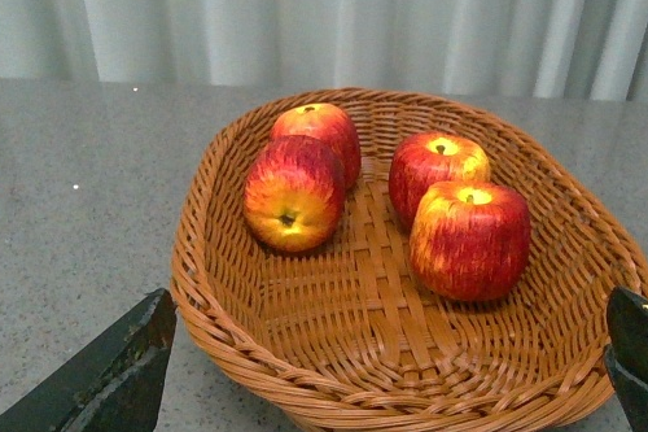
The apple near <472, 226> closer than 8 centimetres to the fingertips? No.
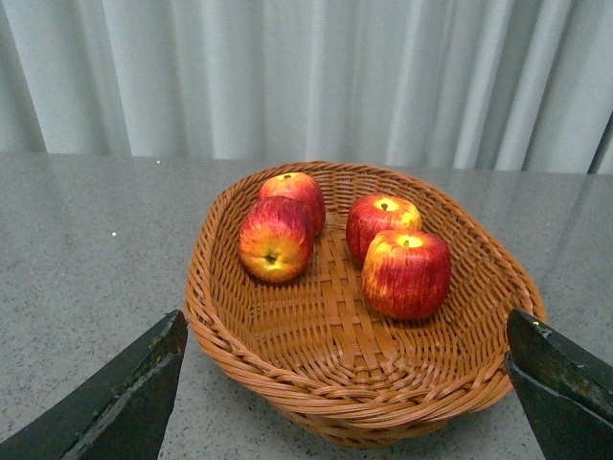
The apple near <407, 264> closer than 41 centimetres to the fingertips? Yes.
